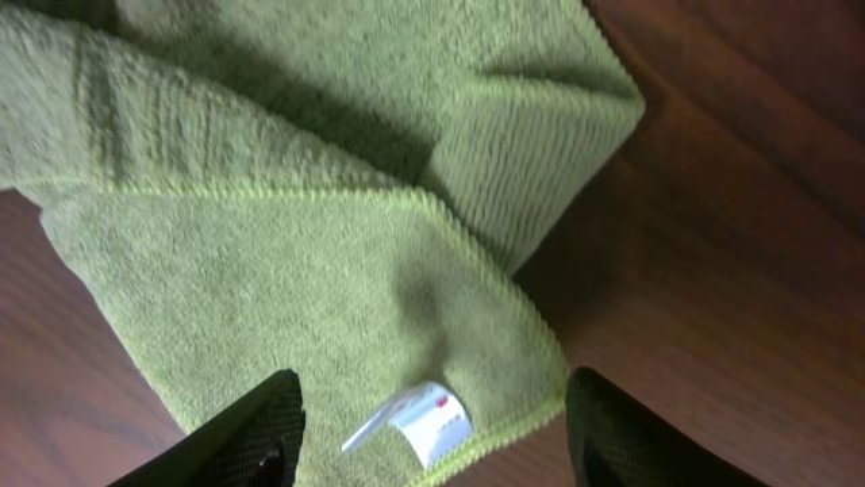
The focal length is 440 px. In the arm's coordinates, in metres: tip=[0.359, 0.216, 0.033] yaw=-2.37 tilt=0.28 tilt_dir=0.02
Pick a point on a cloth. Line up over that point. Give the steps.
Cloth: at (302, 163)
Going straight down, the gripper lands at: (451, 339)
Error right in the picture ≈ -0.037 m
Error up in the picture ≈ 0.049 m
Picture right, in the arm's axes = (cos(yaw), sin(yaw)) = (cos(-2.37), sin(-2.37)) = (-0.717, -0.697)
Picture up, in the arm's axes = (-sin(yaw), cos(yaw)) = (0.697, -0.717)
Move = error right * picture right + error up * picture up = -0.037 * (-0.717, -0.697) + 0.049 * (0.697, -0.717) = (0.061, -0.009) m
Goal = tip + move = (0.359, 0.216) + (0.061, -0.009) = (0.420, 0.207) m
Length of the move = sqrt(0.061^2 + (-0.009)^2) = 0.062 m
Already lined up (within 0.02 m)? 0.062 >= 0.02, so no
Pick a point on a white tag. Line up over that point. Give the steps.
White tag: at (422, 411)
Going straight down, the gripper lands at: (451, 339)
Error right in the picture ≈ -0.008 m
Error up in the picture ≈ -0.024 m
Picture right, in the arm's axes = (cos(yaw), sin(yaw)) = (cos(-2.37), sin(-2.37)) = (-0.717, -0.697)
Picture up, in the arm's axes = (-sin(yaw), cos(yaw)) = (0.697, -0.717)
Move = error right * picture right + error up * picture up = -0.008 * (-0.717, -0.697) + (-0.024) * (0.697, -0.717) = (-0.011, 0.023) m
Goal = tip + move = (0.359, 0.216) + (-0.011, 0.023) = (0.348, 0.239) m
Length of the move = sqrt((-0.011)^2 + 0.023^2) = 0.025 m
Already lined up (within 0.02 m)? 0.025 >= 0.02, so no
